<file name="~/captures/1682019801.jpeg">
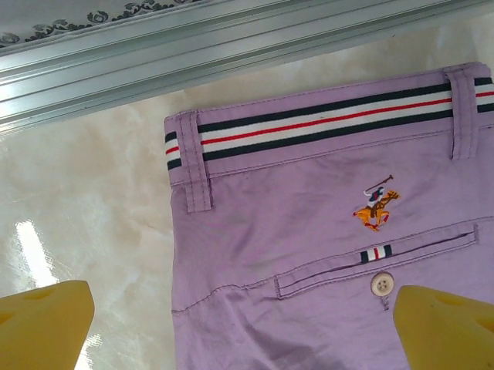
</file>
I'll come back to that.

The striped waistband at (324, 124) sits 19 cm from the camera.
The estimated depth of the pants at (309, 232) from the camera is 20 cm.
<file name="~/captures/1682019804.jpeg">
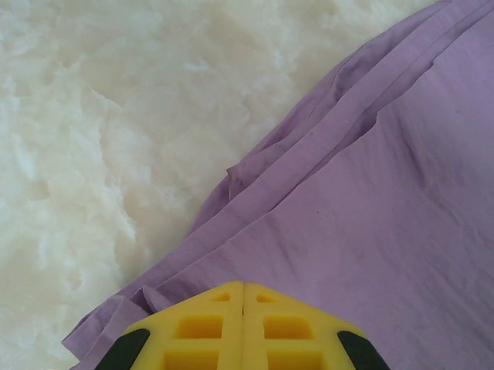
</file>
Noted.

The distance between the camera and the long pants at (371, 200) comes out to 19 cm.
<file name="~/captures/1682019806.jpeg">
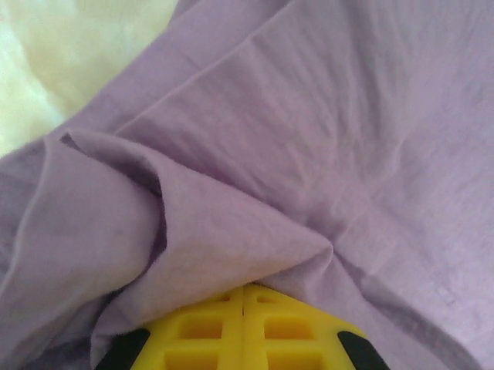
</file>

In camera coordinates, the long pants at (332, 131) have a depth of 10 cm.
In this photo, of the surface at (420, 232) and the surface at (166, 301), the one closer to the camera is the surface at (166, 301).
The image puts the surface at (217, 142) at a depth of 9 cm.
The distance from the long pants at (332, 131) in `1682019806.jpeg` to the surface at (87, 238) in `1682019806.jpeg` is 8 cm.
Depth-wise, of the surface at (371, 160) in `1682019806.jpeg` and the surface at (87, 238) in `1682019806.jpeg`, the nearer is the surface at (87, 238) in `1682019806.jpeg`.
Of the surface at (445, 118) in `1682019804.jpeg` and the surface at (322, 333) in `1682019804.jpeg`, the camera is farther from the surface at (445, 118) in `1682019804.jpeg`.
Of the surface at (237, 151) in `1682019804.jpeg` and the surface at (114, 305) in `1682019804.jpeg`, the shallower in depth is the surface at (114, 305) in `1682019804.jpeg`.
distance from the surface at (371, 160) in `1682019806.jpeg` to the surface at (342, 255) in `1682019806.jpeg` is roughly 4 cm
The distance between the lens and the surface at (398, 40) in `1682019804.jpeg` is 23 cm.
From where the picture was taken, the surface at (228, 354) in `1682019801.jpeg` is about 19 cm away.
